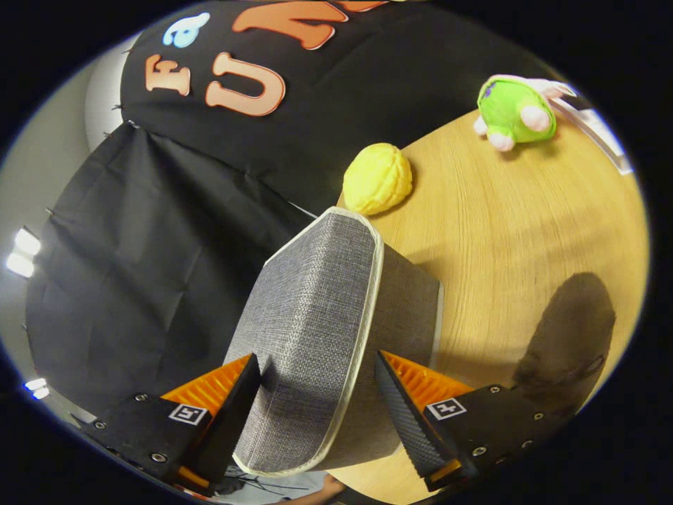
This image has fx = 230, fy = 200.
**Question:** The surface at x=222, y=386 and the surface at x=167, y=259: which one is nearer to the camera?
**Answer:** surface at x=222, y=386

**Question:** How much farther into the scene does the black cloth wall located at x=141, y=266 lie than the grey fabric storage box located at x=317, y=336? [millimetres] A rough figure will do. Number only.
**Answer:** 553

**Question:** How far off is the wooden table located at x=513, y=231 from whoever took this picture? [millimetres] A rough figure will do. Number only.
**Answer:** 215

